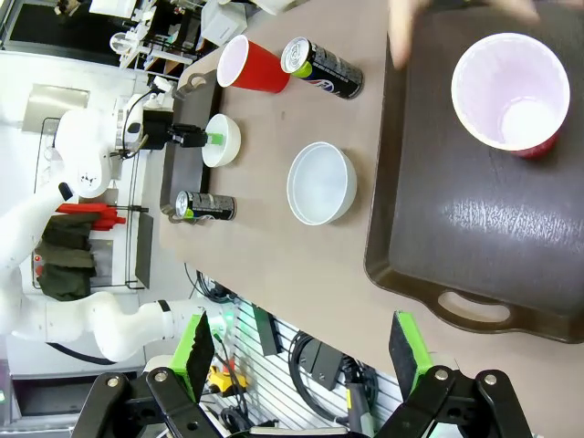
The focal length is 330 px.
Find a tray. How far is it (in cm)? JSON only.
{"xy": [475, 221], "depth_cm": 32.0}
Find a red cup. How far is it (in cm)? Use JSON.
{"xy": [248, 67], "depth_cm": 48.9}
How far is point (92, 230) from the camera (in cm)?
383.4
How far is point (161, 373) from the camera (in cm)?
9.3
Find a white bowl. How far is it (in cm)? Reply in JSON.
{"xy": [321, 177], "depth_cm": 48.7}
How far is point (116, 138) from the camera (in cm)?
55.8
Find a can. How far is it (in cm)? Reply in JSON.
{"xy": [307, 61], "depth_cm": 36.6}
